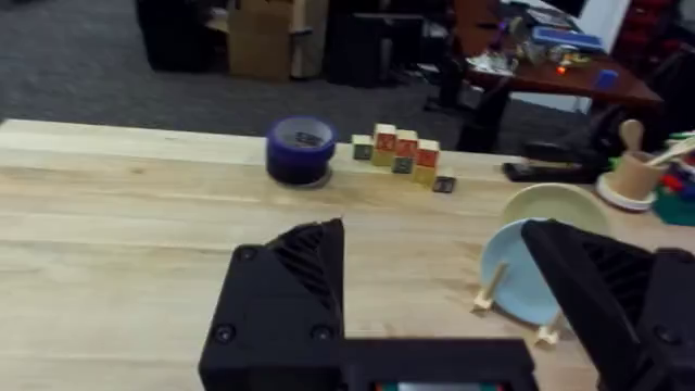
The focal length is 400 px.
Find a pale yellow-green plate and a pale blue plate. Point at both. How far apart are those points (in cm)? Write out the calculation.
Pale yellow-green plate: pixel (558, 201), depth ≈ 42.6 cm
Pale blue plate: pixel (525, 298), depth ≈ 40.7 cm
Offset in the image plane ≈ 10.9 cm
Depth offset = 42.6 − 40.7 = 1.9 cm
Distance = √(offset in the image plane² + depth offset²) = √(10.9² + 1.9²) = 11.1 cm
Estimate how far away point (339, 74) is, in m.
3.18
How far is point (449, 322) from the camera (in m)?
0.41
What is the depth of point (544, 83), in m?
1.38
